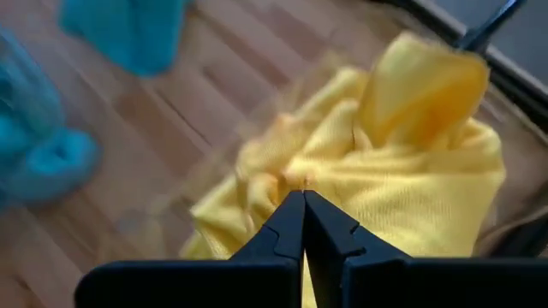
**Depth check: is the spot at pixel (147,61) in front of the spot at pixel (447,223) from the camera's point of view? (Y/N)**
N

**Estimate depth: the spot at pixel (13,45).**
~314 mm

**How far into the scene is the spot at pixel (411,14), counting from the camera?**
~290 mm

